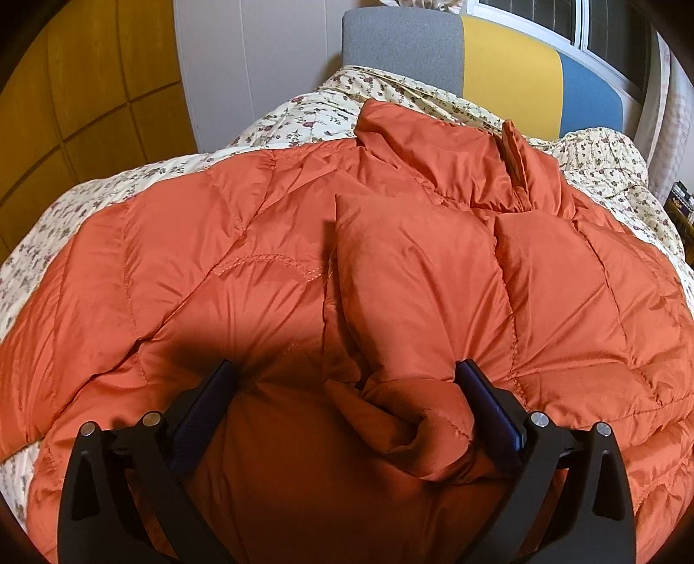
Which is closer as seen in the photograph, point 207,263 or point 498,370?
point 498,370

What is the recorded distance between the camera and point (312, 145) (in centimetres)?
19.7

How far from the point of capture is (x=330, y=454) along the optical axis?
8.1 cm

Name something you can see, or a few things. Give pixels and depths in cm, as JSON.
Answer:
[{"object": "floral bedspread", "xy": [312, 113], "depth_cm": 44.5}]

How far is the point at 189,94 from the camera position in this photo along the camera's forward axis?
3.327 feet

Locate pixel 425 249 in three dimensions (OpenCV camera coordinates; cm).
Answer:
(3.3, -1.7, 10.9)

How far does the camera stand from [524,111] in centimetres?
57.1

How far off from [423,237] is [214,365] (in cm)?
10.1

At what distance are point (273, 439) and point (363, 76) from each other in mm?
890

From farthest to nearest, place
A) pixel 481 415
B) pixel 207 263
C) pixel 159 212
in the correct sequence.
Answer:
pixel 159 212
pixel 207 263
pixel 481 415

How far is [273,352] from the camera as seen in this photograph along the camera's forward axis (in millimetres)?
106

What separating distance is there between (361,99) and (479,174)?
70.1 centimetres

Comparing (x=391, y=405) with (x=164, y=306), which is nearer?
(x=391, y=405)

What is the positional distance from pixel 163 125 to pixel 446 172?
1.50 meters

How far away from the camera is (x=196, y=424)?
0.227ft

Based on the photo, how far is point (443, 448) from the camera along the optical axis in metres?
0.06

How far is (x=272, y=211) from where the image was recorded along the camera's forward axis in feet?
0.47

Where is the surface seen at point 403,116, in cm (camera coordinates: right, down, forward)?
(4.8, -14.5, 18.9)
